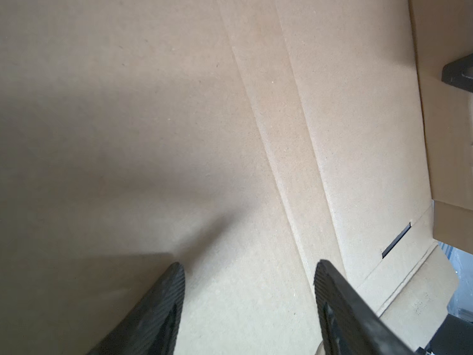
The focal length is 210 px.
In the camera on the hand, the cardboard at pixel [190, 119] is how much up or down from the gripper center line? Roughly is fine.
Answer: 57 millimetres up in the tool frame.
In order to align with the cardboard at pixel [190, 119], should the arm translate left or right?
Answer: Left!
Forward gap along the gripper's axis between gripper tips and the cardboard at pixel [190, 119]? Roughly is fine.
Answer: 36 millimetres.
